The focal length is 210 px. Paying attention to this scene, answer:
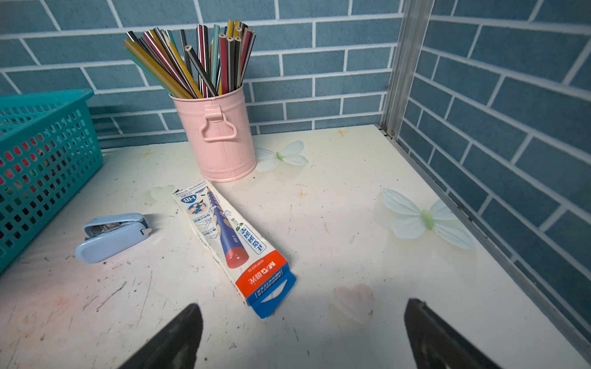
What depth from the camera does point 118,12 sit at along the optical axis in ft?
1.069

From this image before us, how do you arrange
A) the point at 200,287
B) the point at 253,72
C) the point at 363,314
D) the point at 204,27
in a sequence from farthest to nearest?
the point at 253,72, the point at 204,27, the point at 200,287, the point at 363,314

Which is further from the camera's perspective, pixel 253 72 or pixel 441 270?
pixel 253 72

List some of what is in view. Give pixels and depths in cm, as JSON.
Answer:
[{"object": "blue stapler", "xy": [111, 234], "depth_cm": 22.0}, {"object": "pencil box", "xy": [230, 236], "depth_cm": 22.7}]

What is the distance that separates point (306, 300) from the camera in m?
0.190

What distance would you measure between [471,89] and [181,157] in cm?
47.9

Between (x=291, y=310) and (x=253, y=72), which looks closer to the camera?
(x=291, y=310)

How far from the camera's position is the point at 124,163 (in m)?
0.369

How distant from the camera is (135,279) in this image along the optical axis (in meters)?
0.209

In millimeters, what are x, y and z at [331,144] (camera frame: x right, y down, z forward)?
(58, -85, 395)

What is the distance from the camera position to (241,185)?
0.312 metres

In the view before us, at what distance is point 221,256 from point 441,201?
0.928ft

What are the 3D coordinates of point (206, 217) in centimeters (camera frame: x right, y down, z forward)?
(-11.4, 2.8, 25.1)

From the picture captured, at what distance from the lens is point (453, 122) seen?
1.121ft

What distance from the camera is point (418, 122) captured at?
0.425 m

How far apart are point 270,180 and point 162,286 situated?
180 mm

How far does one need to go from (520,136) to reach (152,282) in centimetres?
43.8

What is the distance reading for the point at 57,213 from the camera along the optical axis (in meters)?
0.284
